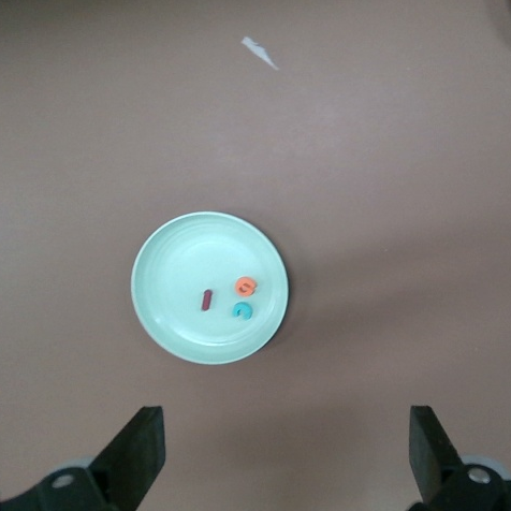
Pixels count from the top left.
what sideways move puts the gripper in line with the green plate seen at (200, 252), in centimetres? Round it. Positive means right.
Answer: -14
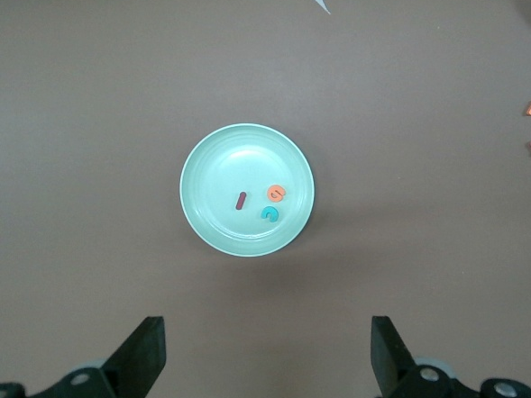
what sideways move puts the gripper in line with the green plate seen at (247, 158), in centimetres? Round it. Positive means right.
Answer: -6
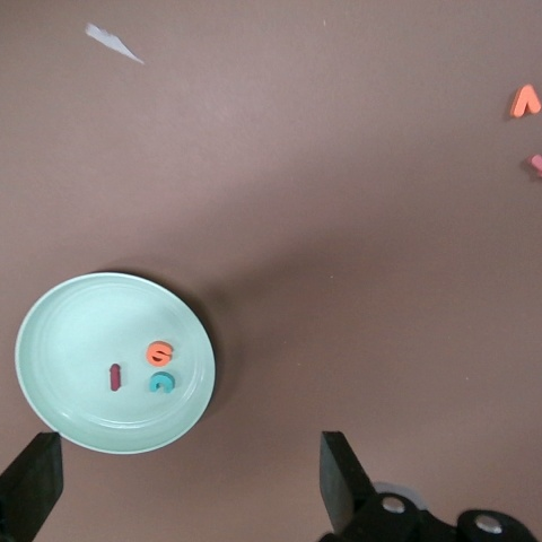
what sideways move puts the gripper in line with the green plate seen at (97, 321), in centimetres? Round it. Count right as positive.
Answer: -11
